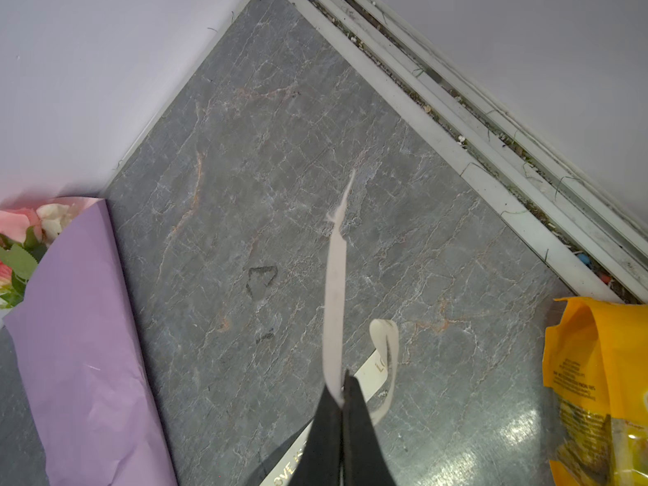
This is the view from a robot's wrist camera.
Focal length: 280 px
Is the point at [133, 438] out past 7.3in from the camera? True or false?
True.
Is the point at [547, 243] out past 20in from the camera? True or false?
False.
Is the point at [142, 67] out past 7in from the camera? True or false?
True.
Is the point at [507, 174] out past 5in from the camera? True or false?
True.
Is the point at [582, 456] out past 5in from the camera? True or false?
True.
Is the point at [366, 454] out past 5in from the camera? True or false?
False.
